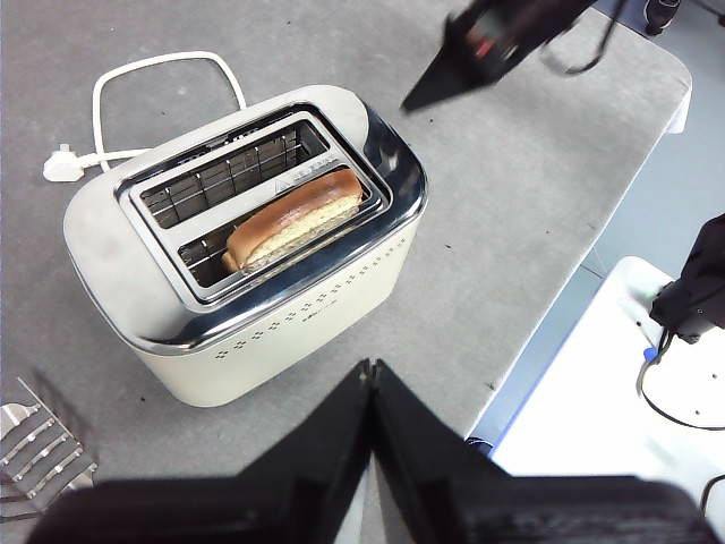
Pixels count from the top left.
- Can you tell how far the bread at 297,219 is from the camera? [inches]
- Roughly 13.1in.
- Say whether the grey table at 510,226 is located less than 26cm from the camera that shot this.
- no
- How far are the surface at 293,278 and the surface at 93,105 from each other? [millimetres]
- 435mm or so.
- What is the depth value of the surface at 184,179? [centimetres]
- 38.0cm.
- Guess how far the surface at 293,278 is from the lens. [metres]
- 0.340m from the camera.
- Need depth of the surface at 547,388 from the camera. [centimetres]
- Depth: 53.5cm.
